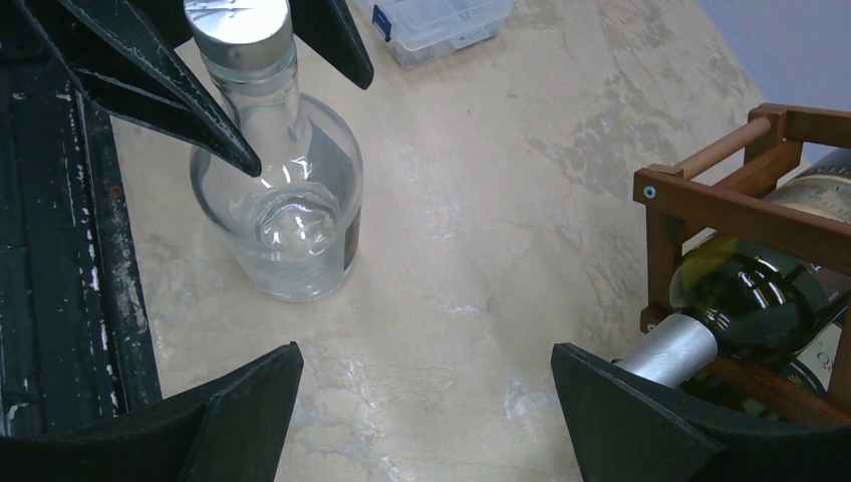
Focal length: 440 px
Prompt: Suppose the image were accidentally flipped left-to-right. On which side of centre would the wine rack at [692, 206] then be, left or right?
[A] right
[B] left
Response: [B]

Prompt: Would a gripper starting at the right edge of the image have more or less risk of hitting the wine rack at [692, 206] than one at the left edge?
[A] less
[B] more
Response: [B]

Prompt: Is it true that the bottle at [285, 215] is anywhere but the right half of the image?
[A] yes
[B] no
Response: [A]

